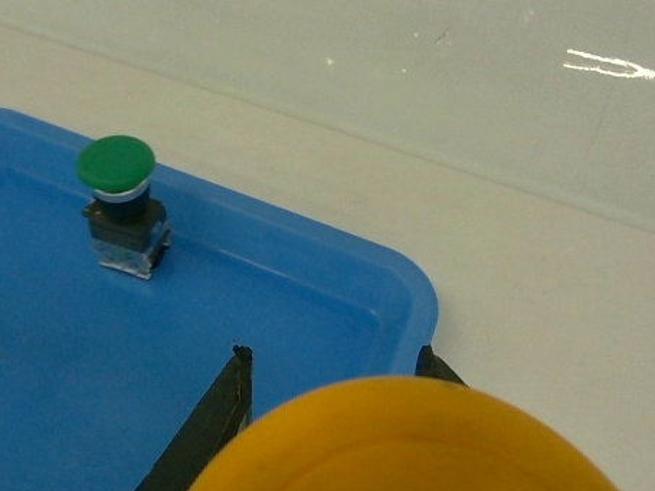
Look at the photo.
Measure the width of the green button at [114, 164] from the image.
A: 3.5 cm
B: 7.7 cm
A: 3.5 cm
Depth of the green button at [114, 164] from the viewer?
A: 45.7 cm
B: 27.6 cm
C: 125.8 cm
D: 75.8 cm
B: 27.6 cm
